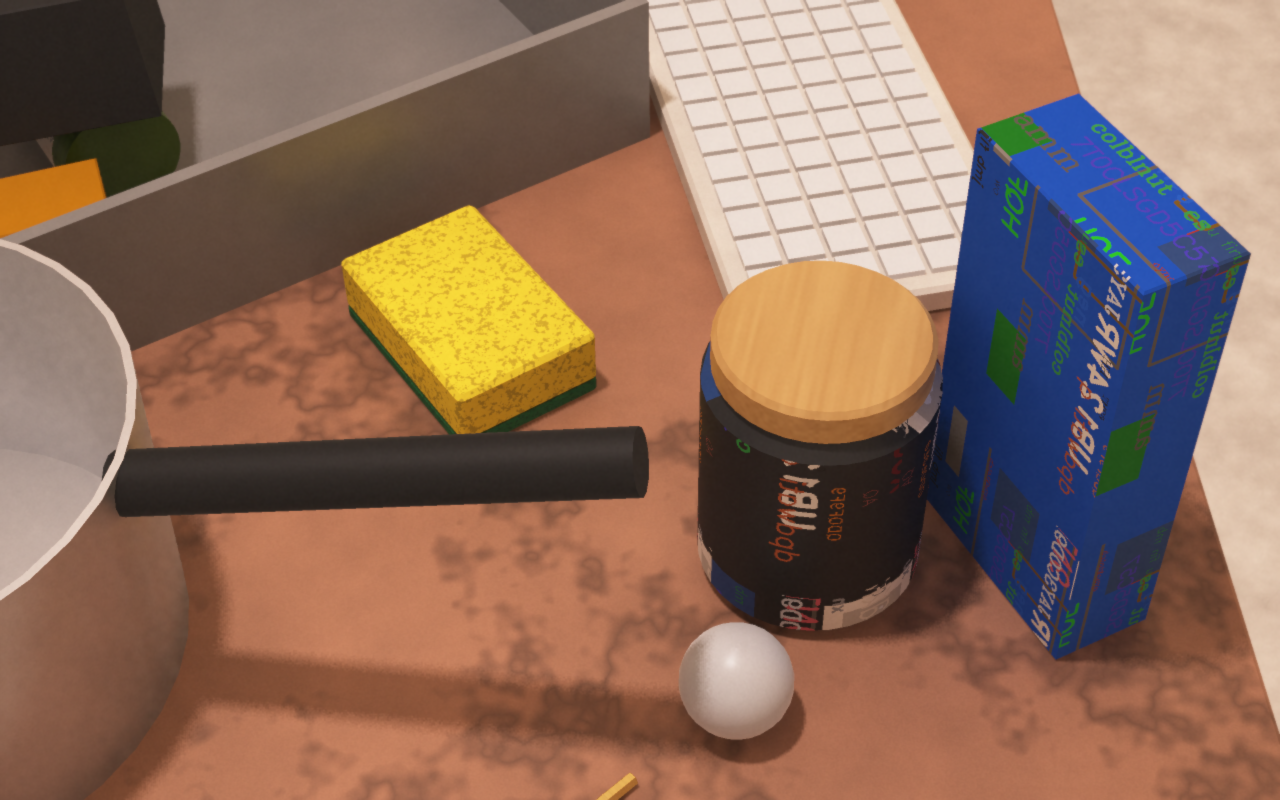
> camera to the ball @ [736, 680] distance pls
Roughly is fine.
That's 658 mm.
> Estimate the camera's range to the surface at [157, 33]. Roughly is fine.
It's about 859 mm away.
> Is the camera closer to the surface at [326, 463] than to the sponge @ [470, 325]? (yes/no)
Yes
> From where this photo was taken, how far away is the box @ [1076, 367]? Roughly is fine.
The depth is 624 mm.
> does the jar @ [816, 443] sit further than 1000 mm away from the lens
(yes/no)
No
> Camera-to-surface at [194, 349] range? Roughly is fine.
That's 820 mm.
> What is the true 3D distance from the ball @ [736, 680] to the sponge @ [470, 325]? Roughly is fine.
Around 202 mm.
